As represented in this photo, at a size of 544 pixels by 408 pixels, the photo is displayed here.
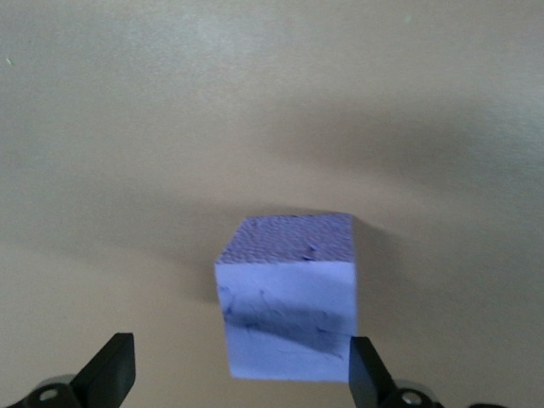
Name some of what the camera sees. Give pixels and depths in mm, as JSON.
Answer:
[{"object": "small purple foam cube", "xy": [290, 298], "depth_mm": 156}]

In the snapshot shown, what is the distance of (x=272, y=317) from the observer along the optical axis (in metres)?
0.160

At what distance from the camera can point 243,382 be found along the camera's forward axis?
0.246m

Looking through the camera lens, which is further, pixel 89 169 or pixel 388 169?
pixel 89 169

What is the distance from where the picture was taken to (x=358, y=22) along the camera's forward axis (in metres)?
0.174

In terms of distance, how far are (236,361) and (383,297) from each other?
95 mm

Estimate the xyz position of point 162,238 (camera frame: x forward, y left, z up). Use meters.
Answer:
(0.223, 0.067, -0.021)

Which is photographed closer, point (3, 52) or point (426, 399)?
point (426, 399)

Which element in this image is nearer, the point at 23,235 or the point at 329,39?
the point at 329,39

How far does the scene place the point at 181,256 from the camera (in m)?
0.224

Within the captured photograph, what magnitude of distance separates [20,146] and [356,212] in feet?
0.666

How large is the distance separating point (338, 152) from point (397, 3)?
0.237 ft

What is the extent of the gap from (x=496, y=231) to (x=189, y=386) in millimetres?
220

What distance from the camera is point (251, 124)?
19.5cm

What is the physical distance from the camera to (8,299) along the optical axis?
10.03 inches

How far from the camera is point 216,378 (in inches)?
9.77

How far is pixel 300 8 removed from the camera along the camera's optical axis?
0.577ft

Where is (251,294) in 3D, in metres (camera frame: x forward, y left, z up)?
(0.158, 0.009, -0.039)
